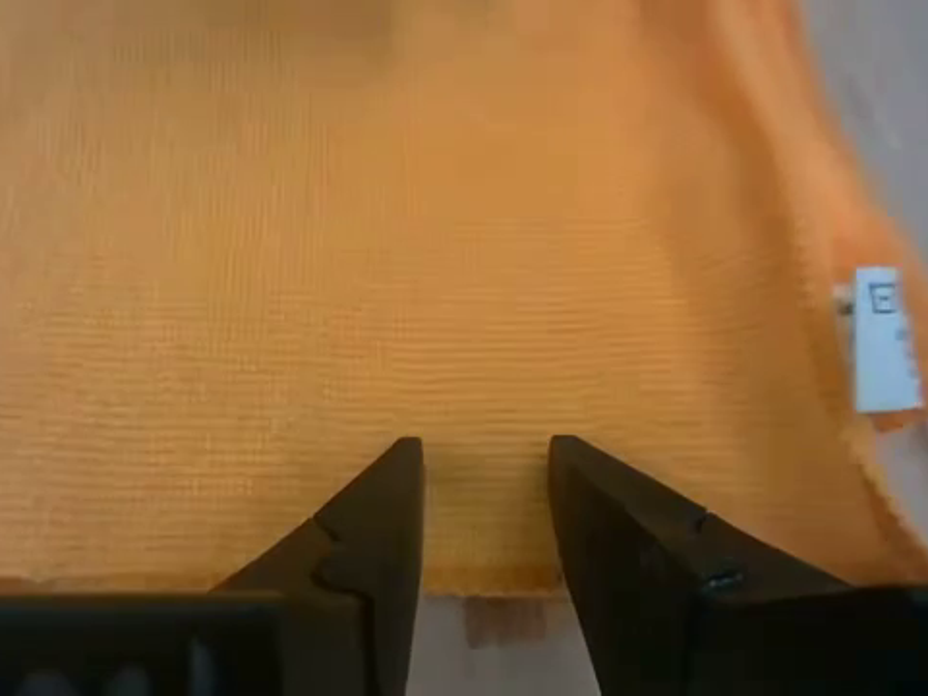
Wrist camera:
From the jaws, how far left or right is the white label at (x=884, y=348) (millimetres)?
81 mm right, more or less.
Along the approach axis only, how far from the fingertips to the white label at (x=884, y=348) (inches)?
Approx. 0.8 in.
